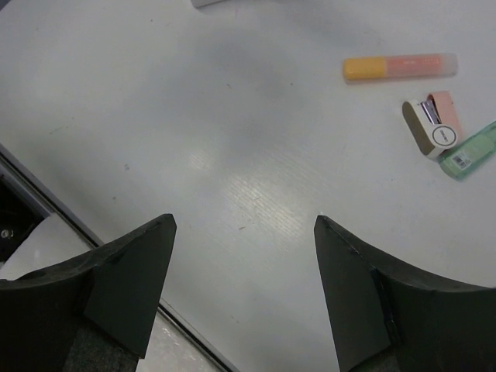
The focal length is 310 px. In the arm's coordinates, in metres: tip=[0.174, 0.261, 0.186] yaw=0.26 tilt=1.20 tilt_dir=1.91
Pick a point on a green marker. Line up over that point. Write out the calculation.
Green marker: pixel (460, 160)
Spot straight below the gripper: (284, 254)
Error right in the image: about 0.173 m
Error up in the image: about 0.083 m
Image right, in the arm's axes = (cos(yaw), sin(yaw)) = (cos(0.26), sin(0.26)) = (0.966, 0.257)
Image up, in the arm's axes = (-sin(yaw), cos(yaw)) = (-0.257, 0.966)
Move = error right * image right + error up * image up = 0.173 * (0.966, 0.257) + 0.083 * (-0.257, 0.966) = (0.146, 0.125) m
Goal = tip + move = (0.174, 0.261) + (0.146, 0.125) = (0.320, 0.386) m
Length of the move = sqrt(0.146^2 + 0.125^2) = 0.192 m
Already lined up (within 0.02 m)? 0.192 >= 0.02, so no
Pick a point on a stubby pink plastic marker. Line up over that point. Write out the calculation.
Stubby pink plastic marker: pixel (442, 63)
Spot straight below the gripper: (284, 254)
Error right in the image: about 0.176 m
Error up in the image: about 0.195 m
Image right, in the arm's axes = (cos(yaw), sin(yaw)) = (cos(0.26), sin(0.26)) = (0.966, 0.257)
Image up, in the arm's axes = (-sin(yaw), cos(yaw)) = (-0.257, 0.966)
Move = error right * image right + error up * image up = 0.176 * (0.966, 0.257) + 0.195 * (-0.257, 0.966) = (0.120, 0.234) m
Goal = tip + move = (0.174, 0.261) + (0.120, 0.234) = (0.294, 0.495) m
Length of the move = sqrt(0.120^2 + 0.234^2) = 0.263 m
Already lined up (within 0.02 m)? 0.263 >= 0.02, so no
